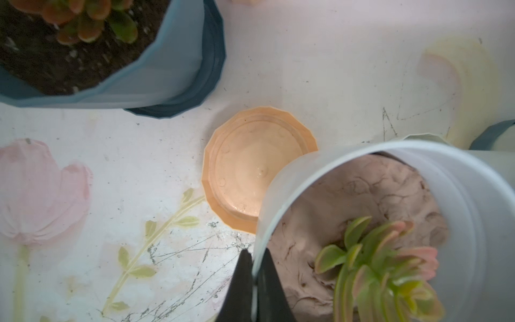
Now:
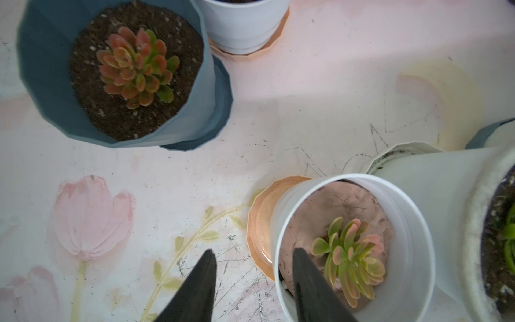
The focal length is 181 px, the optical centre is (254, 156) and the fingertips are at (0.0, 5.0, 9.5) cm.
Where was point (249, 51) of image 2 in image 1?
out of view
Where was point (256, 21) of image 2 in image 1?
out of view
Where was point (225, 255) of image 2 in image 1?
[206, 243]
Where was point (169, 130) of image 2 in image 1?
[127, 84]
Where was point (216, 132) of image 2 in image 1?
[201, 98]
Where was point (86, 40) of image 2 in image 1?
out of view
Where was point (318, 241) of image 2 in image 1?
[328, 250]
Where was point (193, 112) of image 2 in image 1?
[167, 61]
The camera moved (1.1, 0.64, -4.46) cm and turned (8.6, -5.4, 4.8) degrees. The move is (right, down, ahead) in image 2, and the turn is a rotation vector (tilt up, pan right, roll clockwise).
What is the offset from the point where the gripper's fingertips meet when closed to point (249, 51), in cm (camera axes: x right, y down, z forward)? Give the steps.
Same point in image 1: out of view, so can't triangulate
Estimated depth ~ 24.1 cm
Right of the camera ~ -0.7 cm
Down from the camera ~ -13.2 cm
Offset = (right, down, depth) - fingertips = (-0.7, -13.2, 24.1) - (0.0, 5.0, 9.5) = (-0.7, -18.2, 14.6) cm
Between the fingers? no
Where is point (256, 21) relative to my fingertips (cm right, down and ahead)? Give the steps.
Same point in image 1: out of view, so can't triangulate
Estimated depth ~ 17.4 cm
Right of the camera ~ 0.3 cm
Down from the camera ~ -12.2 cm
Offset = (right, down, depth) - fingertips = (0.3, -12.2, 17.4) - (0.0, 5.0, 9.5) = (0.3, -17.2, 7.9) cm
Between the fingers? no
